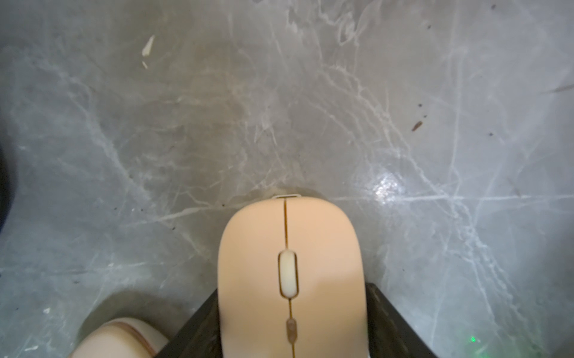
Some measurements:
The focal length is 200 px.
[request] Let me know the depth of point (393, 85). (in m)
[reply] 0.082 m.
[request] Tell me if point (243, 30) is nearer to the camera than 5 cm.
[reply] Nope.
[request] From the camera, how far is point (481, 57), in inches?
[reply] 3.2 in.
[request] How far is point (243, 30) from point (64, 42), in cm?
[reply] 7.3 cm.
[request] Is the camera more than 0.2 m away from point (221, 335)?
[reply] Nope.
